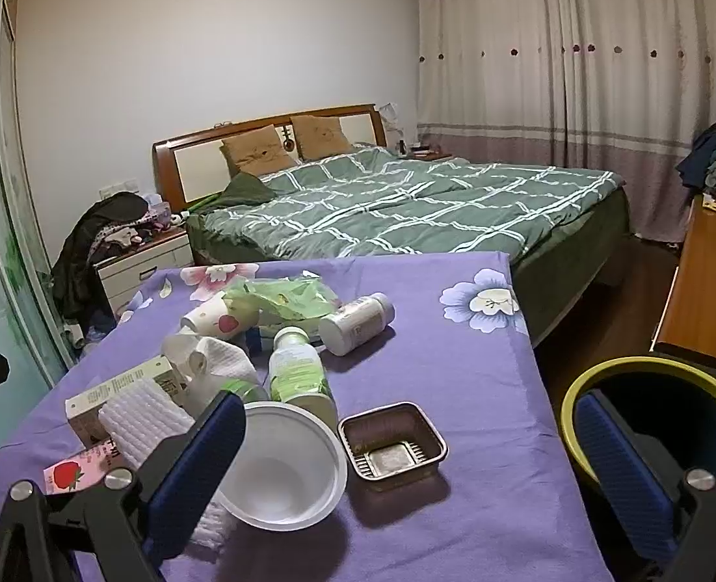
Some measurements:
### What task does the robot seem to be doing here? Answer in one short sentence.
It seems to be clearing empty containers and packaging off a table, probably into a bin.

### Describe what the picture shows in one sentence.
Two dark gripper fingers reach over a purple flowered cloth holding a white bowl, a brown tray, bottles and packaging, with a bin to the right and a bed with green bedding behind.

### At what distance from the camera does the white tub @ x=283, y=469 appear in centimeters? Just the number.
25.3

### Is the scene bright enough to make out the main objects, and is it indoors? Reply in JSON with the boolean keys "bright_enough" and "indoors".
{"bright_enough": true, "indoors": true}

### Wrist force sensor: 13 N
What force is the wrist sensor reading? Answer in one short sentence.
The wrist force sensor reads 13 N.

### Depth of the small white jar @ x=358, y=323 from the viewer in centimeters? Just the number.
42.1

